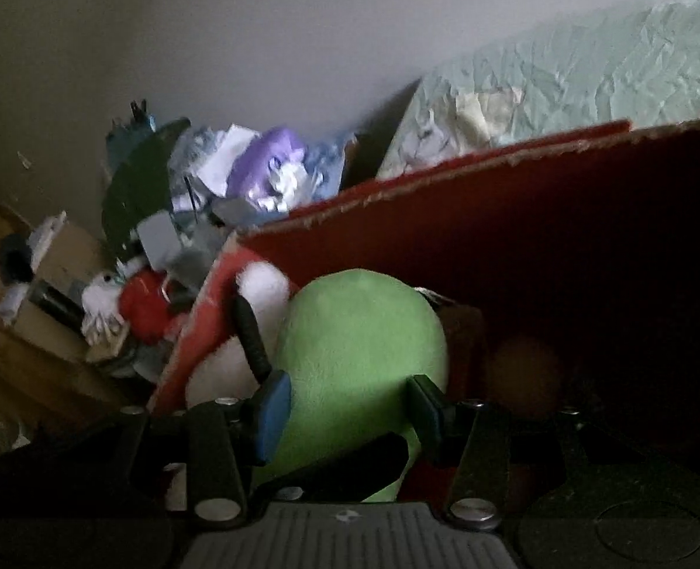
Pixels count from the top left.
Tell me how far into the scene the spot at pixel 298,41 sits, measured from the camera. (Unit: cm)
58.7 cm

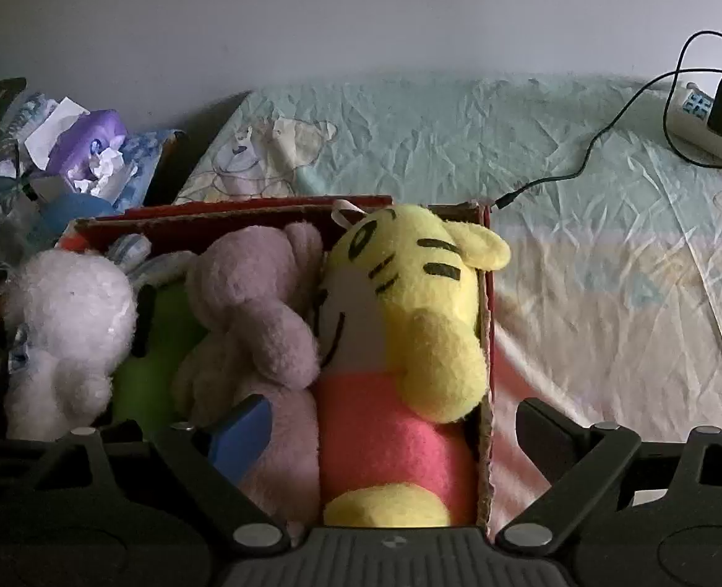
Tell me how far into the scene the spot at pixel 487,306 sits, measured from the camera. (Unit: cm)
19.8 cm

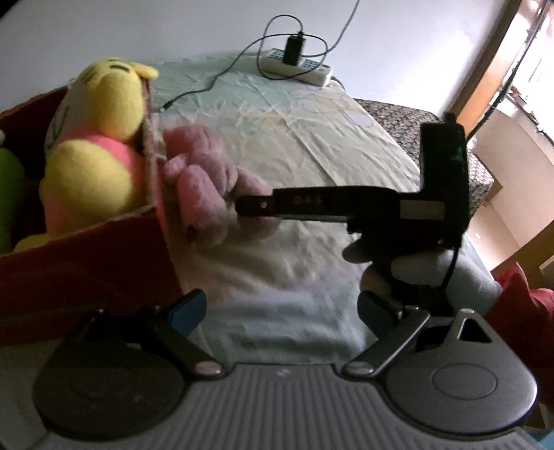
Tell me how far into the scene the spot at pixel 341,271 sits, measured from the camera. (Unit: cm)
25.6 cm

